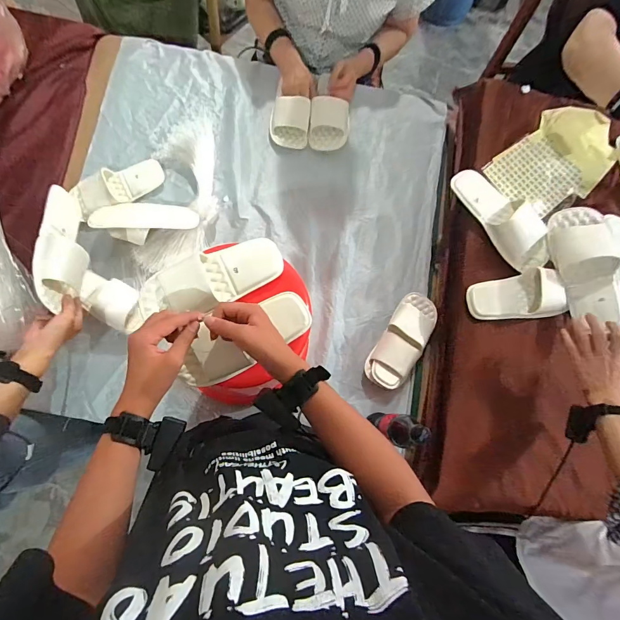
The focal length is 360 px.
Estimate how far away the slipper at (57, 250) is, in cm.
64.8
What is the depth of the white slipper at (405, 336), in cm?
83.7
